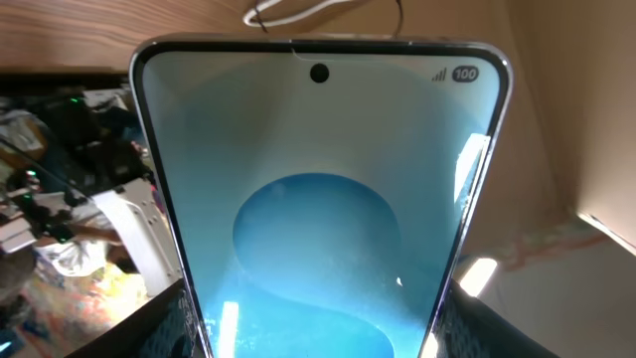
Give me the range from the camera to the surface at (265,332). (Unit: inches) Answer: 3.8
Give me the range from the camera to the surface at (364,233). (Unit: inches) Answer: 3.1
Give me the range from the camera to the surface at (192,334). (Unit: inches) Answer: 3.6
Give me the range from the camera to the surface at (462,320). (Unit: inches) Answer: 3.0
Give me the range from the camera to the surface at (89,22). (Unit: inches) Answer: 13.3
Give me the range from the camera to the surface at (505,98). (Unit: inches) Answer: 2.6
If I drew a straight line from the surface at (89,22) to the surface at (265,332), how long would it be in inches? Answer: 15.5
